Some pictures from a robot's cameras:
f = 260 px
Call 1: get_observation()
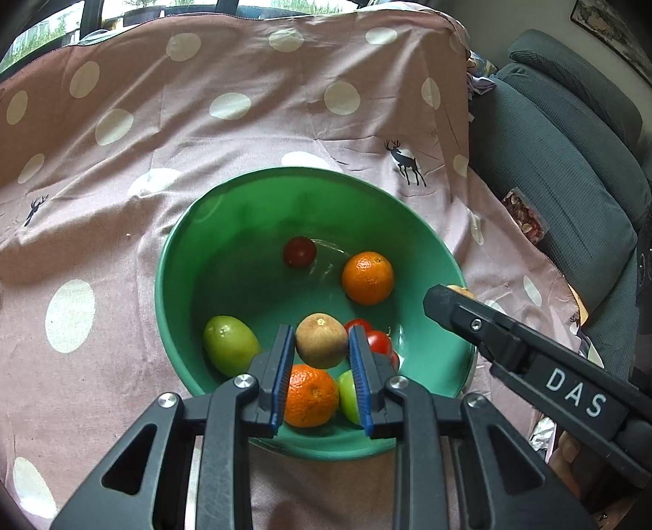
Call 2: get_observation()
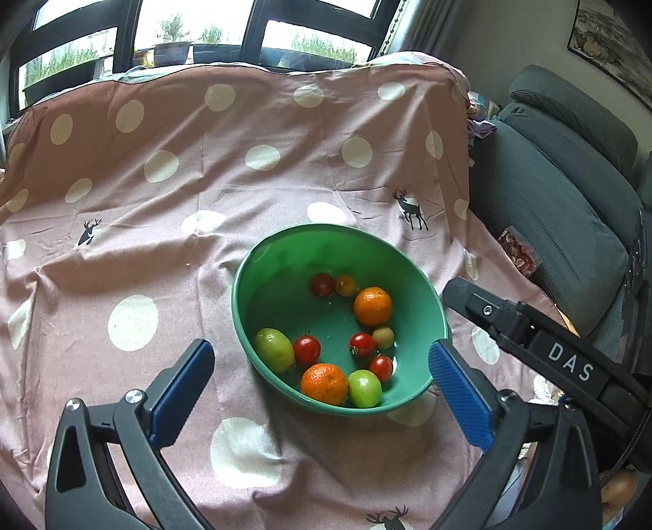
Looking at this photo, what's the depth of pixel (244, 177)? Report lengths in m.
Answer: 0.427 metres
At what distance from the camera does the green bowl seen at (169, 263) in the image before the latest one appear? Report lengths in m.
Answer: 0.120 metres
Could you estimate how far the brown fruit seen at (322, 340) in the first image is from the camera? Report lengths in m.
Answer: 0.109 metres
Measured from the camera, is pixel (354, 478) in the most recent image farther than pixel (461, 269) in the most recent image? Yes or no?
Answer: no
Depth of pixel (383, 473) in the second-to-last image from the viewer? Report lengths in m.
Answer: 0.141 metres
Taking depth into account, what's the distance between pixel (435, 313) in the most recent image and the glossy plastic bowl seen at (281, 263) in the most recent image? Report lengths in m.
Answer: 0.176 metres
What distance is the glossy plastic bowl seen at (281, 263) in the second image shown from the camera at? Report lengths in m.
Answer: 0.286 metres
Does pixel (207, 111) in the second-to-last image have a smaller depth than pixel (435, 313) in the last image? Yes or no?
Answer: no
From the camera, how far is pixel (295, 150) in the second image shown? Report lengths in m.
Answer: 0.483 metres
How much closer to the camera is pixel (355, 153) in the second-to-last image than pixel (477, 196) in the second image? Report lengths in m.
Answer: 0.190 metres
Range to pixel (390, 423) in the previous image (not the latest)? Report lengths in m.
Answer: 0.065 metres
